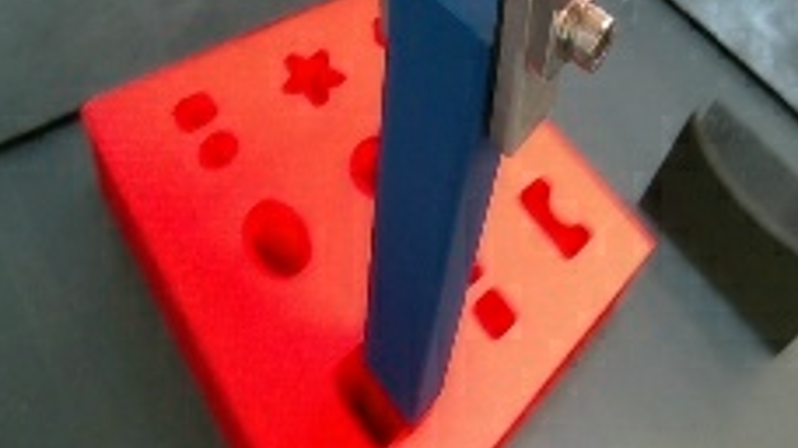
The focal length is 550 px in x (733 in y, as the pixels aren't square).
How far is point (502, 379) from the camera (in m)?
0.257
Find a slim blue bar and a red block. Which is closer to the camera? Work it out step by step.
Slim blue bar: pixel (439, 162), depth ≈ 14.7 cm
Red block: pixel (239, 176), depth ≈ 28.1 cm
Depths: 14.7 < 28.1
Closer: slim blue bar
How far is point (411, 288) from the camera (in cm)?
18.3
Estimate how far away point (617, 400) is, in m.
0.321
